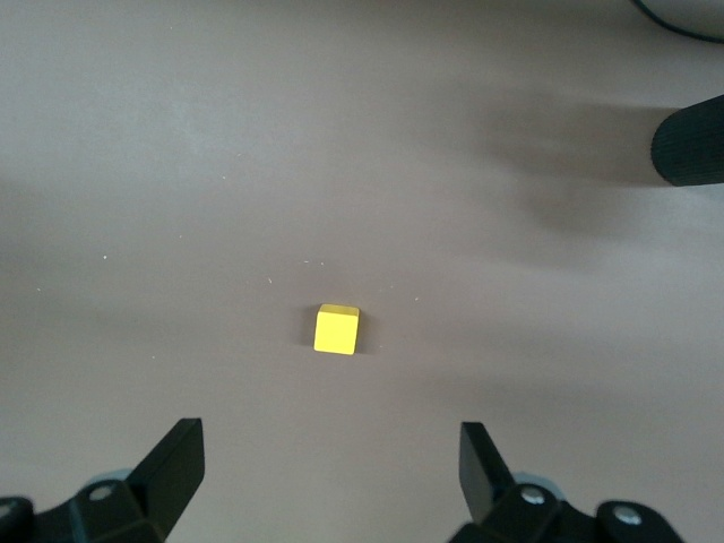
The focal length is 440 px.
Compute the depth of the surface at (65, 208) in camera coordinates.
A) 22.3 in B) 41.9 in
A
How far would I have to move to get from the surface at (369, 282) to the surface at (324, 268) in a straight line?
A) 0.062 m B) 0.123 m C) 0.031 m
A
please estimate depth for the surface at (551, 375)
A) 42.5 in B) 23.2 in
B
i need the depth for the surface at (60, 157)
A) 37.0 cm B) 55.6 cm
B
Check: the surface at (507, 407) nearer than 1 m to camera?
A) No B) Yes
B
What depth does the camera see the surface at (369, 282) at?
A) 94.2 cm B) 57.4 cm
B
